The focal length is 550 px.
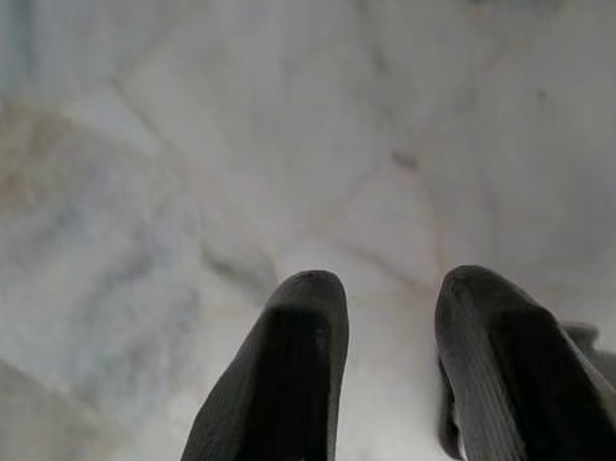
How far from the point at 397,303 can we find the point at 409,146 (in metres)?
0.193

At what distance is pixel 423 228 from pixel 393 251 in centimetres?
4.5

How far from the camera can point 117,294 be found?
2.331ft

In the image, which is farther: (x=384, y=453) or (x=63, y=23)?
(x=63, y=23)

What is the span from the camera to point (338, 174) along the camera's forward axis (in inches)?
26.62

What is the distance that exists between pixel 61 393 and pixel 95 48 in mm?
486

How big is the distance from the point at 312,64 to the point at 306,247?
0.769 ft

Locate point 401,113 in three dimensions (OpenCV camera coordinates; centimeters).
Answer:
(11.7, -14.5, 67.1)

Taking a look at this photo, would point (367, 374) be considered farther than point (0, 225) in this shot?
No

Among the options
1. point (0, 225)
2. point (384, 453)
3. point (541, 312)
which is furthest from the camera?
point (0, 225)

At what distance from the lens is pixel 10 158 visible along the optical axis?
78.1cm

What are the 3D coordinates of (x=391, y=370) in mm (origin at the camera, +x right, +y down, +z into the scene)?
(100, 168, 637)

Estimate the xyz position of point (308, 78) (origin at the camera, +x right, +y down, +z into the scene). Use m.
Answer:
(0.001, -0.194, 0.701)

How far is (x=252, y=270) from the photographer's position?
0.682 metres

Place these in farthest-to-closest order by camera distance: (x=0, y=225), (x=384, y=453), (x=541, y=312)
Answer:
(x=0, y=225)
(x=384, y=453)
(x=541, y=312)

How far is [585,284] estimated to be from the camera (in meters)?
0.607

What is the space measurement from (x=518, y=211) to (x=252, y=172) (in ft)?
1.084

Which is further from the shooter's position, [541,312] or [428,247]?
[428,247]

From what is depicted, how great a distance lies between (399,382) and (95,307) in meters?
0.396

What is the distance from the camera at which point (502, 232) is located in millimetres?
632

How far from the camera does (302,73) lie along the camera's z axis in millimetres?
704

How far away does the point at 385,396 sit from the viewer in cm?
63.5

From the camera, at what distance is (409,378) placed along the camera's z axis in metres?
0.632
